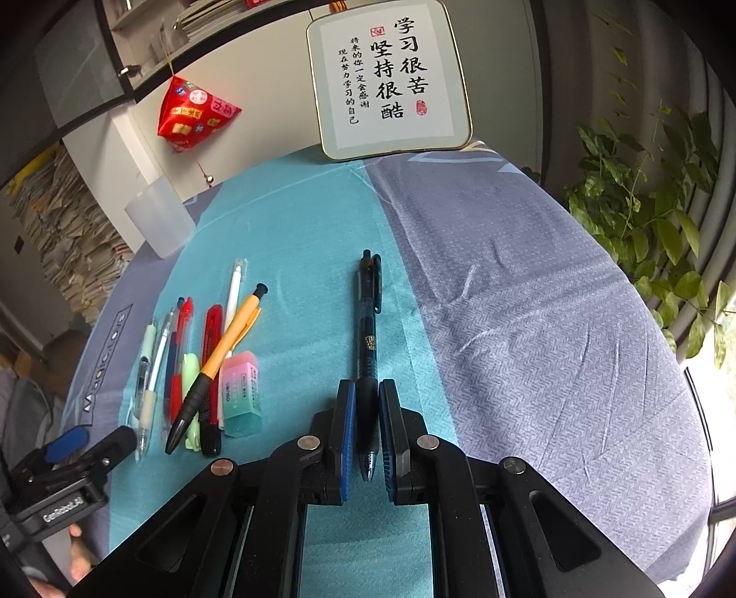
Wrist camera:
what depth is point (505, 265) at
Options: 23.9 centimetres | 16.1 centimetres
16.1 centimetres
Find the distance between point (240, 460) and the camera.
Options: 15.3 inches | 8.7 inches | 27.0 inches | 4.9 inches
4.9 inches
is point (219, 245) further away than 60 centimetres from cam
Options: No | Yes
No
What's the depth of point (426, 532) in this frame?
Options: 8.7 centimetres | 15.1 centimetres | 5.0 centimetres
8.7 centimetres
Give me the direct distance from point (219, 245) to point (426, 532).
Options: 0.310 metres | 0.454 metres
0.310 metres
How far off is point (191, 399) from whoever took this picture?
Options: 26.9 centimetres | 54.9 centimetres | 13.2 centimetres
13.2 centimetres
